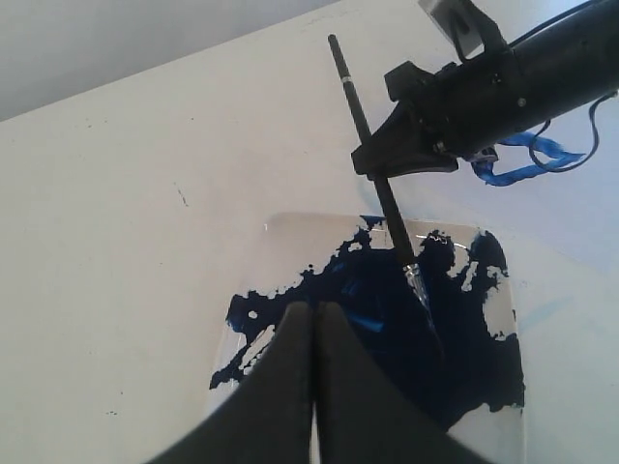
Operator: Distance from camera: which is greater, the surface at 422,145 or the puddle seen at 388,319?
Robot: Of the surface at 422,145 and the puddle seen at 388,319, the camera is farther from the puddle seen at 388,319.
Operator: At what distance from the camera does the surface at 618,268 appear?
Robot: The surface at 618,268 is at a depth of 430 mm.
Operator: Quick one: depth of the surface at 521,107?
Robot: From where the picture was taken, the surface at 521,107 is about 296 mm away.
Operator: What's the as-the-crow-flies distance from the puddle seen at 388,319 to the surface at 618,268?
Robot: From the puddle seen at 388,319 to the surface at 618,268 it is 212 mm.
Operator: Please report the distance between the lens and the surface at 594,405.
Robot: From the lens, the surface at 594,405 is about 362 mm away.
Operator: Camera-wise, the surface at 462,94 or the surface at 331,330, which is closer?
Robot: Comparing the surface at 462,94 with the surface at 331,330, the nearer to the camera is the surface at 331,330.
